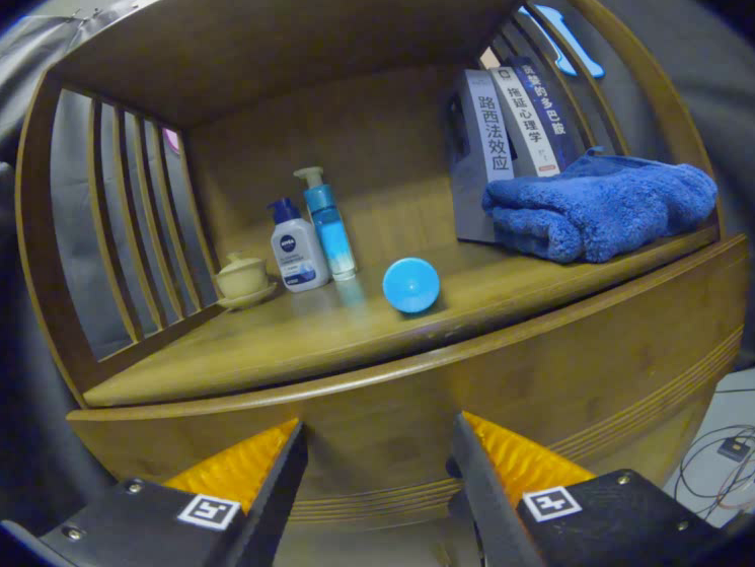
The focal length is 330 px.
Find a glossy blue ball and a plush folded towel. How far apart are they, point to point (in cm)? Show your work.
Glossy blue ball: pixel (411, 285), depth ~ 17.9 cm
Plush folded towel: pixel (600, 205), depth ~ 16.6 cm
Offset in the image plane ~ 13.3 cm
Depth offset = 17.9 - 16.6 = 1.3 cm
Total distance = sqrt(offset in the image plane**2 + depth offset**2) = sqrt(13.3**2 + 1.3**2) = 13.4 cm
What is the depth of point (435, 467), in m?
0.15
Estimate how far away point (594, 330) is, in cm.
14.5
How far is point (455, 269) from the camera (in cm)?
28.5
